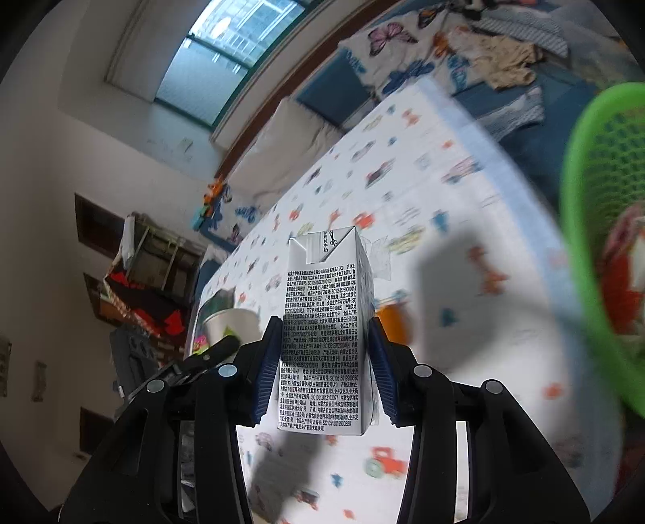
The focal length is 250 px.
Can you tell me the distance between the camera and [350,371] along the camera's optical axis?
0.100m

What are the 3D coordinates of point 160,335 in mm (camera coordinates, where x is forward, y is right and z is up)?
(1511, -1238, -569)

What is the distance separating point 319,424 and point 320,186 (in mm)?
451

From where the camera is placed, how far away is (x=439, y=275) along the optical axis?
0.219 m

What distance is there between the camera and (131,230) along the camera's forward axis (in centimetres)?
148.5

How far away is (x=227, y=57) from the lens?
135.9cm

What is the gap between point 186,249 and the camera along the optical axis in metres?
2.014

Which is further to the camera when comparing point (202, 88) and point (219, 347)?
point (202, 88)

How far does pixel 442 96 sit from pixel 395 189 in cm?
19.3

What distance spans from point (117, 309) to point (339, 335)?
2.051 meters

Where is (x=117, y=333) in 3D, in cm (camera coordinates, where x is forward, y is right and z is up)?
(19.3, -22.8, -8.1)

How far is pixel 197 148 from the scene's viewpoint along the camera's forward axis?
1.657 metres

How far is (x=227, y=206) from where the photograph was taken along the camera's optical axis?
139.8 cm

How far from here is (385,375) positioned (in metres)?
0.083

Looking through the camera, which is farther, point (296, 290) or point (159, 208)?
point (159, 208)

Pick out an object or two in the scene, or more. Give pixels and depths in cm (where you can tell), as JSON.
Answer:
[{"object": "green basket", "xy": [605, 226]}, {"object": "stiffer milk carton", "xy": [325, 335], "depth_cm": 11.1}]

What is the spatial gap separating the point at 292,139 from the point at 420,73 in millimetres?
647

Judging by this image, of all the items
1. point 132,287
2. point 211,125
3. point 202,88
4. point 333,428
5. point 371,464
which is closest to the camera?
point 333,428
